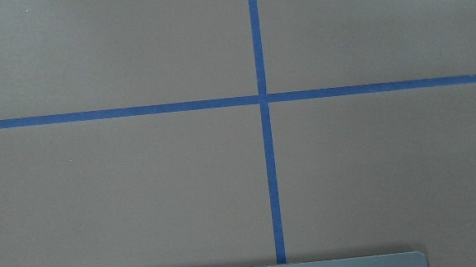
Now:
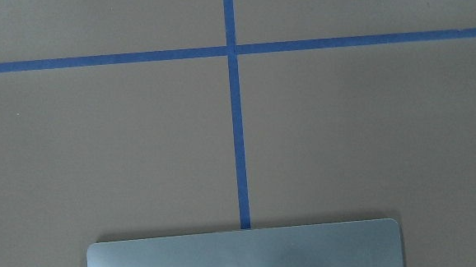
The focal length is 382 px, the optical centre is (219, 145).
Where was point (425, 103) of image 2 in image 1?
[443, 143]
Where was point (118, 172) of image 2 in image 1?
[162, 212]
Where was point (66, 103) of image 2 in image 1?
[114, 149]
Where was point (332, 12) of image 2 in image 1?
[353, 62]
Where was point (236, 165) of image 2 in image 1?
[271, 203]
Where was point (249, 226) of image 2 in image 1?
[284, 260]
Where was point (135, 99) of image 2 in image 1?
[177, 145]
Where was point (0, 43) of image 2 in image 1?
[54, 96]
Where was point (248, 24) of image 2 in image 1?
[277, 75]
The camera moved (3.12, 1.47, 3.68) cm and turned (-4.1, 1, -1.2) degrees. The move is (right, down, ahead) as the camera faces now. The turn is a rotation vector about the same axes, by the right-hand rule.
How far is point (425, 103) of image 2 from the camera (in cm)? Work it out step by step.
In image 1: (443, 143)
Lens distortion: small
With the camera's turn undone = (443, 143) rotated by (4.1, -1, 1.2) degrees = (435, 120)
Parallax in y = 120 − 103 = 17 px
Pixels from centre = 120 − 145 = -25 px
Depth = (focal length × move down − pixels from centre × move ahead) / parallax = (382 × 1.47 − (-25) × 3.68) / 17 = (561.54 − (-92)) / 17 = 653.54 / 17 = 38.4 cm
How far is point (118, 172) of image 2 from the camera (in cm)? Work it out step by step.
In image 1: (162, 212)
Lens distortion: small
With the camera's turn undone = (162, 212) rotated by (4.1, -1, 1.2) degrees = (155, 183)
Parallax in x = 155 − 118 = 37 px
Pixels from centre = 155 − 219 = -64 px
Depth = (focal length × move right − pixels from centre × move ahead) / parallax = (382 × 3.12 − (-64) × 3.68) / 37 = (1191.84 − (-235.52)) / 37 = 1427.36 / 37 = 38.6 cm
